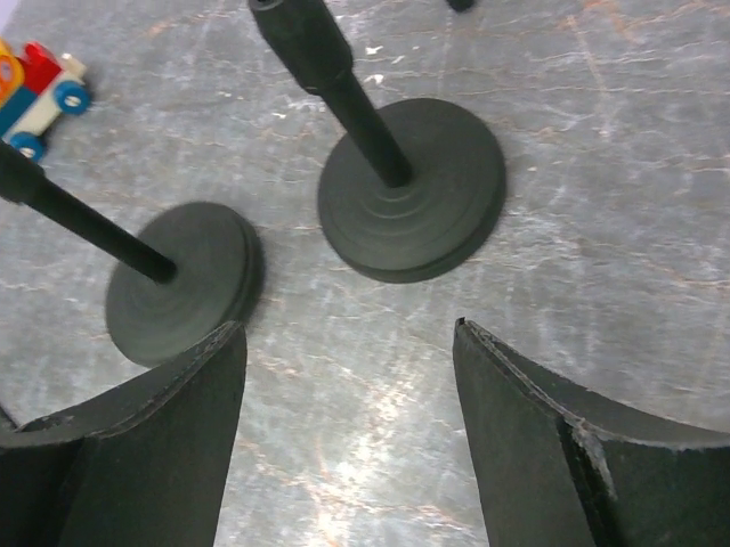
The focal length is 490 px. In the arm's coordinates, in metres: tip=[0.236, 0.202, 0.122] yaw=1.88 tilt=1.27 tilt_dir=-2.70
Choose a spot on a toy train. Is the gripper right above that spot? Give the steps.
Toy train: pixel (5, 80)
Going straight down, the gripper lands at: (439, 380)
Error right in the image ≈ -0.335 m
Error up in the image ≈ 0.256 m
Image right, in the arm's axes = (cos(yaw), sin(yaw)) = (cos(1.88), sin(1.88)) = (-0.304, 0.953)
Image up, in the arm's axes = (-sin(yaw), cos(yaw)) = (-0.953, -0.304)
Move = error right * image right + error up * image up = -0.335 * (-0.304, 0.953) + 0.256 * (-0.953, -0.304) = (-0.142, -0.397) m
Target = tip + move = (0.236, 0.202) + (-0.142, -0.397) = (0.094, -0.195) m
Distance to move = sqrt((-0.142)^2 + (-0.397)^2) = 0.422 m
Lined up (within 0.02 m)? 0.422 >= 0.02, so no
